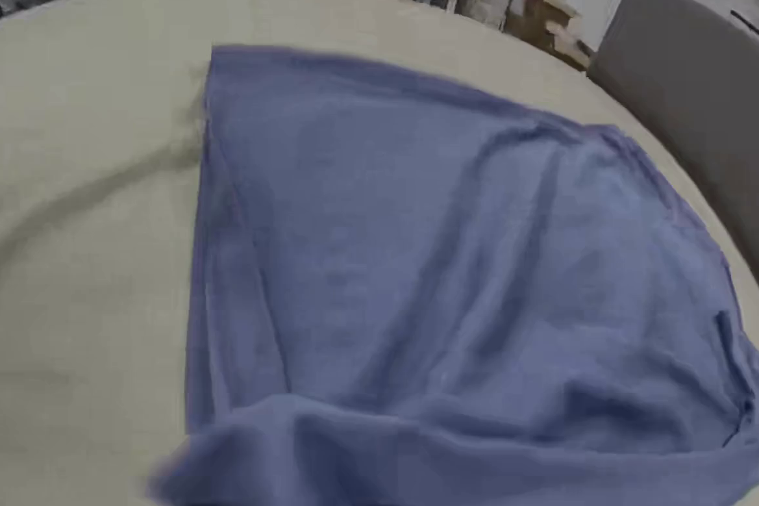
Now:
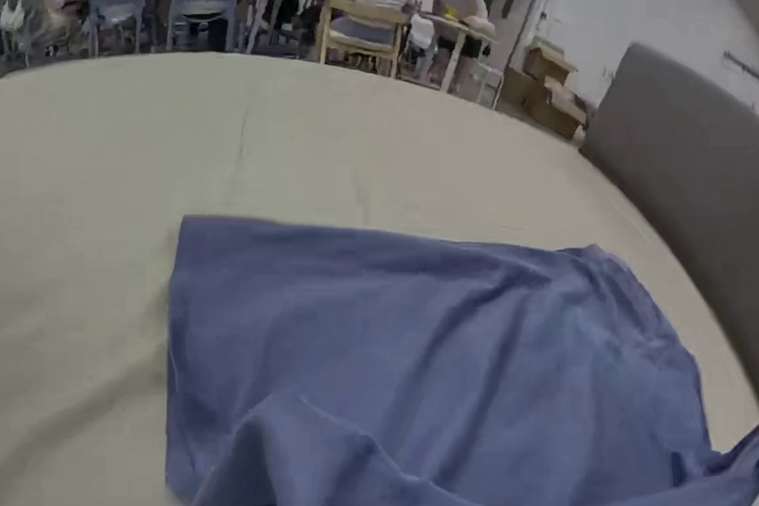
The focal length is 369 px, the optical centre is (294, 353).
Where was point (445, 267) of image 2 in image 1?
[478, 106]
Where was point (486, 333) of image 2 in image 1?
[530, 157]
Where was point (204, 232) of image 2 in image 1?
[236, 58]
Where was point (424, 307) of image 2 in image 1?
[466, 126]
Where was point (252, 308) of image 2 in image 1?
[292, 107]
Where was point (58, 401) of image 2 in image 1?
[69, 190]
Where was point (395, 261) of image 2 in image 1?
[430, 93]
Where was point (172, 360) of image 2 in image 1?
[206, 143]
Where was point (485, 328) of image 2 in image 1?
[529, 154]
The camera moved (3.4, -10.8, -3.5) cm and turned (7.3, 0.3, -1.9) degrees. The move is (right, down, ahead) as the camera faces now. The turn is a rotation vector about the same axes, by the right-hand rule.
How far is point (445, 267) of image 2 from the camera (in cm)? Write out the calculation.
Match in image 1: (478, 106)
Lens distortion: too large to triangulate
Estimated depth ≈ 33.0 cm
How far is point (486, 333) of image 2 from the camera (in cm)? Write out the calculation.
Match in image 1: (530, 157)
Lens distortion: too large to triangulate
Estimated depth ≈ 29.3 cm
